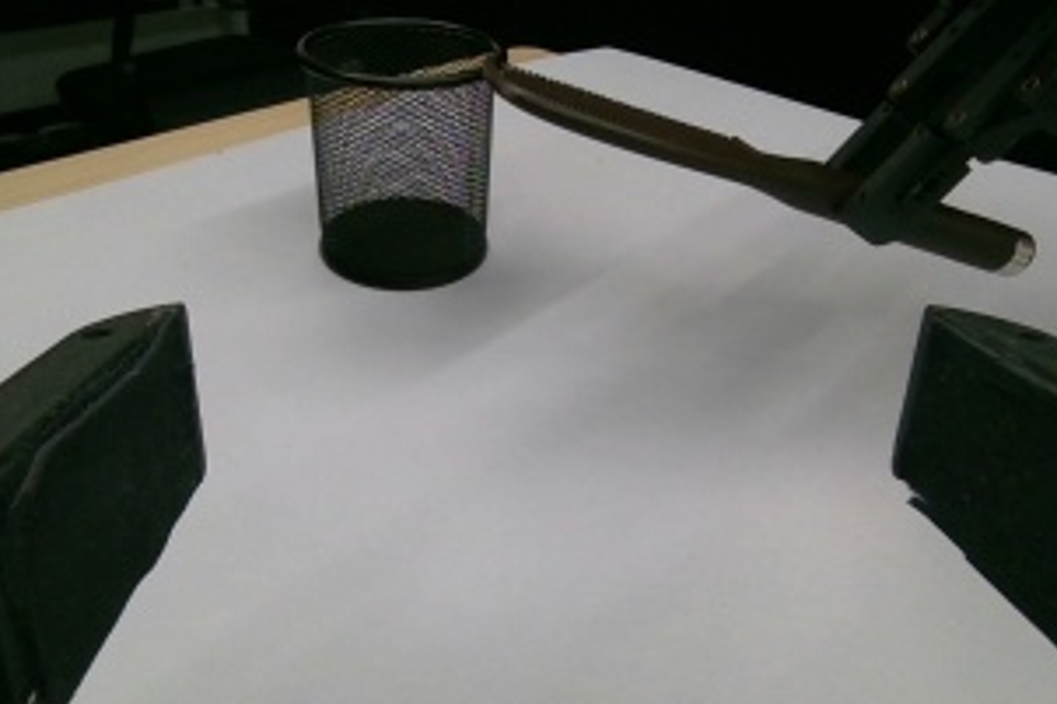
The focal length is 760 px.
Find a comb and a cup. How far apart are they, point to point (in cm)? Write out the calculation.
Comb: pixel (652, 131), depth: about 24.7 cm
Cup: pixel (400, 155), depth: about 31.3 cm
Difference in the image plane: about 9.1 cm
Depth difference = 31.3 - 24.7 = 6.6 cm
Straight-line distance = sqrt(difference in the image plane^2 + depth difference^2) = sqrt(9.1^2 + 6.6^2) = 11.2 cm
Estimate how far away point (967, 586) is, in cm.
23.3
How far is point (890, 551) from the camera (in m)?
0.242
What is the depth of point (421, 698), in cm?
19.6
